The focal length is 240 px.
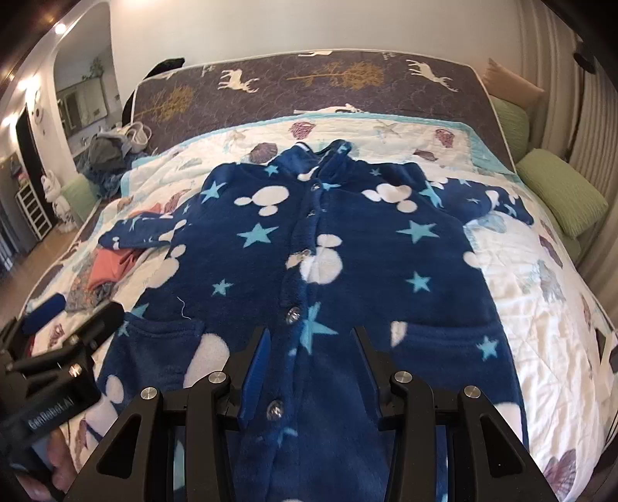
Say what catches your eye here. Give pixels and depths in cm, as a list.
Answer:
- sleeve [135,235]: 42.3 cm
- button placket [304,247]: 26.5 cm

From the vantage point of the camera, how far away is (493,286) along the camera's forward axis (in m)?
0.231

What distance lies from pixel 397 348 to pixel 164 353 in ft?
0.690

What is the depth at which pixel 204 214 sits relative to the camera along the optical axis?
355 millimetres

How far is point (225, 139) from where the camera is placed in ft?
2.538

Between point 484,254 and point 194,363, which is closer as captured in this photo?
point 194,363

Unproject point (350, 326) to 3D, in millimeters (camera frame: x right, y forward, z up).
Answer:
(34, 198, -47)

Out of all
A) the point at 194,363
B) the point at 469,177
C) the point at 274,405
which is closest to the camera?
the point at 274,405

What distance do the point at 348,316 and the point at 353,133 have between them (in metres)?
0.734

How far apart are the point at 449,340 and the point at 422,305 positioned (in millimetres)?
44

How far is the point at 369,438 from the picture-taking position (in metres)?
0.132

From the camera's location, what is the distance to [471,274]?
0.738 feet

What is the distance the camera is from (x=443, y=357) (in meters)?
0.165

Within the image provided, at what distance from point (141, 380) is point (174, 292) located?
0.359 feet

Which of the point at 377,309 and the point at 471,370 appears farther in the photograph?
the point at 377,309

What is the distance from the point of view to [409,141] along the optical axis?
71.3cm

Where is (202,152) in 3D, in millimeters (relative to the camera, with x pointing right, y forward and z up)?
(-419, 767, 460)

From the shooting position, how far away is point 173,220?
390 mm
